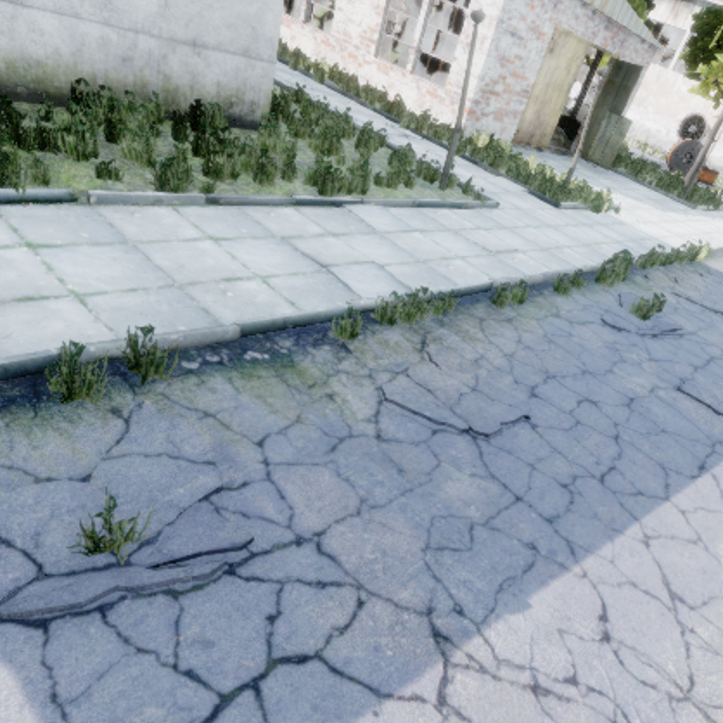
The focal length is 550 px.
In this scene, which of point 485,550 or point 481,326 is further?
point 481,326

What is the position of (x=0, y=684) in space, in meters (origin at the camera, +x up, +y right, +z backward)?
(-1.51, -1.67, -2.59)

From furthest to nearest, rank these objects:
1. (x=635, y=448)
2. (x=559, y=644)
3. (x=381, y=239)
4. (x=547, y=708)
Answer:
(x=381, y=239) → (x=635, y=448) → (x=559, y=644) → (x=547, y=708)

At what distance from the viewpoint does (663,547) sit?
448 cm

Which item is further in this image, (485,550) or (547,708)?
(485,550)

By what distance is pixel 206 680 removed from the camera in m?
2.77

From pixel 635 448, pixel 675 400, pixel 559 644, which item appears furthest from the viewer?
pixel 675 400

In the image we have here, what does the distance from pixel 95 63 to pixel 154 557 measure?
959cm

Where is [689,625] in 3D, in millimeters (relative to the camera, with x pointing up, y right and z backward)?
(-2023, 2518, -3784)

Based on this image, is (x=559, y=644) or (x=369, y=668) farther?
(x=559, y=644)

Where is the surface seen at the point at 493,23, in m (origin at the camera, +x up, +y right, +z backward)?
(10.66, 4.36, -18.97)

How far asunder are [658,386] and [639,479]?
258 cm

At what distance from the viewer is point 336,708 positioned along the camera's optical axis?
277 cm

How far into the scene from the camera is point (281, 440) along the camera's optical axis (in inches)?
178

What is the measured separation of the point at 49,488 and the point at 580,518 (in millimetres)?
3999

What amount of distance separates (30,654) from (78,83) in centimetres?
966

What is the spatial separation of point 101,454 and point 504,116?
21.4 meters

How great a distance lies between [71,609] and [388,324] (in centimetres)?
457

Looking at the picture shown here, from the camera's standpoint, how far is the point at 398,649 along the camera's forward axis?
3132 millimetres

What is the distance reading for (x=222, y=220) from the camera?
806 cm

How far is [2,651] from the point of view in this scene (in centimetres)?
272

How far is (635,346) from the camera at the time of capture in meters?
8.37

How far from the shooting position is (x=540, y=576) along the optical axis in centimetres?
387
